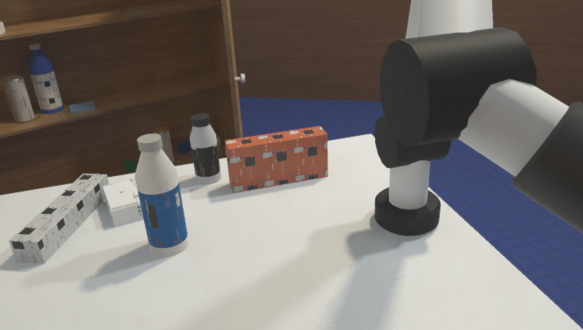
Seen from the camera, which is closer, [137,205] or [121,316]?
[121,316]

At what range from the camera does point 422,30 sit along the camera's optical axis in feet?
1.263

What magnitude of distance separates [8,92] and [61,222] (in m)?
0.971

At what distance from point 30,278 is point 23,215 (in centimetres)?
18.1

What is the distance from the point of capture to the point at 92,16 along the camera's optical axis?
5.359 feet

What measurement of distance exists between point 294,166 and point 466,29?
55.5 cm

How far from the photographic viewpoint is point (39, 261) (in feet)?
2.411

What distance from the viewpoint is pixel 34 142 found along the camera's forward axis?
1.733m

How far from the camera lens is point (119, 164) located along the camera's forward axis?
6.304ft

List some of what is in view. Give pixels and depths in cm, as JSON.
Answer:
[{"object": "box", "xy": [277, 158], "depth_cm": 87.9}, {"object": "bottle", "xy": [205, 150], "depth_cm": 88.8}]

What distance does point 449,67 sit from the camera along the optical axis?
0.328 metres

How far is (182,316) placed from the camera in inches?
24.72

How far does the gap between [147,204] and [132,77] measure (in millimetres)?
1244

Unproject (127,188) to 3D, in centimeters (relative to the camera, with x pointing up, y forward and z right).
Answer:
(-3.9, 86.0, -26.9)

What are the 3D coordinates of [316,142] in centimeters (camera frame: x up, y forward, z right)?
(3.9, 88.5, 4.3)

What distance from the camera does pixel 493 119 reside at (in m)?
0.332

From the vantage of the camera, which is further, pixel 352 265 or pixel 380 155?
pixel 380 155

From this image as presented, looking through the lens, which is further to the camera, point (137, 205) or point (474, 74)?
point (137, 205)
